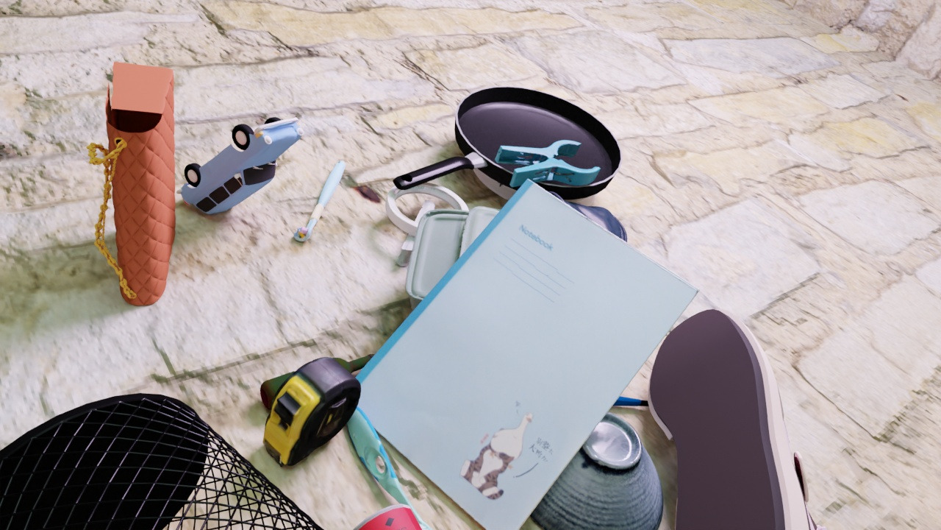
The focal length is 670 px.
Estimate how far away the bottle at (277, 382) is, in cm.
56.0
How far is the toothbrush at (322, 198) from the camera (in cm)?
75.5
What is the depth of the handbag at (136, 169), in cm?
56.3
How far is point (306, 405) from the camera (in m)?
0.49
